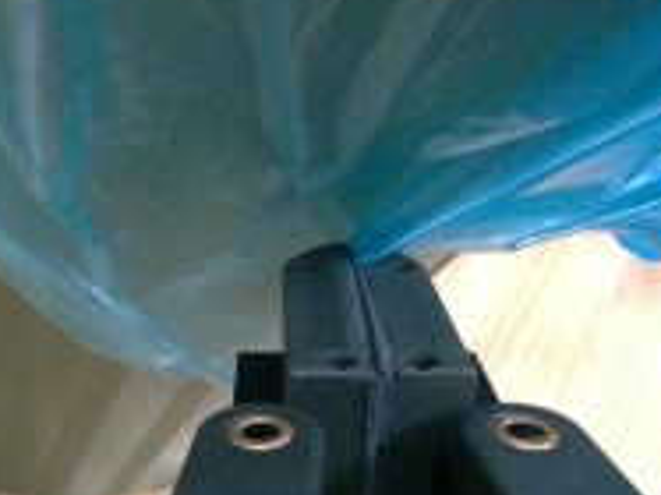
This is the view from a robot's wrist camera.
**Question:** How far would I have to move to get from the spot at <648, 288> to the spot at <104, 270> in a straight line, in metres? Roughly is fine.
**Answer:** Just about 0.31 metres.

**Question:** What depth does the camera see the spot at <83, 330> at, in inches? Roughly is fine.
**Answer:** Depth: 5 inches.

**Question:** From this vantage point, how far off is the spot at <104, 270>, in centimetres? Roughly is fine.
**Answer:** Roughly 12 centimetres from the viewpoint.

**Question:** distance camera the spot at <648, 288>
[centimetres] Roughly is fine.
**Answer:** It's about 37 centimetres away.

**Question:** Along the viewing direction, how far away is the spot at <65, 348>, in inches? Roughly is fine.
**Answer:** Around 6 inches.

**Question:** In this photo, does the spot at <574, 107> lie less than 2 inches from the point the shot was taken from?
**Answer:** No

